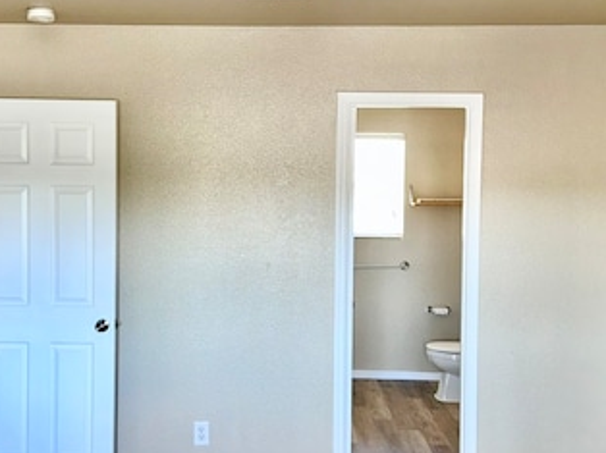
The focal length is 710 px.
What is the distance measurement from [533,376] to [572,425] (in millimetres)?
299

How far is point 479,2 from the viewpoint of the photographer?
300cm

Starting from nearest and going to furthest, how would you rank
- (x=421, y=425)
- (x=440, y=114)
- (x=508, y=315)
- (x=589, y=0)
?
(x=589, y=0)
(x=508, y=315)
(x=421, y=425)
(x=440, y=114)

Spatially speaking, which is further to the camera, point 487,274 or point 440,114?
point 440,114

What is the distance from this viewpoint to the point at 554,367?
3502 millimetres

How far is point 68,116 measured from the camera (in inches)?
127

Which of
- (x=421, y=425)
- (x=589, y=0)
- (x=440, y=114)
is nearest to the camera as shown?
(x=589, y=0)

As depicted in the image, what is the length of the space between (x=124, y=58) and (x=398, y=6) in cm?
132

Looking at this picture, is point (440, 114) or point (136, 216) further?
point (440, 114)

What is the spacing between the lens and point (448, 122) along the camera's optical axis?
5.63 m

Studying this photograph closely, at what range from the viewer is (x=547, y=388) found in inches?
138

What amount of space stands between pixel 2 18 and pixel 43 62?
267 mm

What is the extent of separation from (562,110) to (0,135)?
265 centimetres

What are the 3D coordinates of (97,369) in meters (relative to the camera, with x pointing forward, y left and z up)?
(3.31, 0.97, -0.67)

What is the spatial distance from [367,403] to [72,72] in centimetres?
306

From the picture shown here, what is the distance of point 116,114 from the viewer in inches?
130

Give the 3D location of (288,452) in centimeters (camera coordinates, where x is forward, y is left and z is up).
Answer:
(351, 8, -112)

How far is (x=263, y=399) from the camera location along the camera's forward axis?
3496mm

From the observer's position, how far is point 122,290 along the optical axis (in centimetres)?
345

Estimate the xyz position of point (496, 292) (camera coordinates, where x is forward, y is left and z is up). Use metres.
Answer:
(3.49, -0.93, -0.32)

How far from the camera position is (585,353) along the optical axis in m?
3.49

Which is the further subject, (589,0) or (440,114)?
(440,114)

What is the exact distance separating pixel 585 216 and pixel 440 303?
2.33 meters
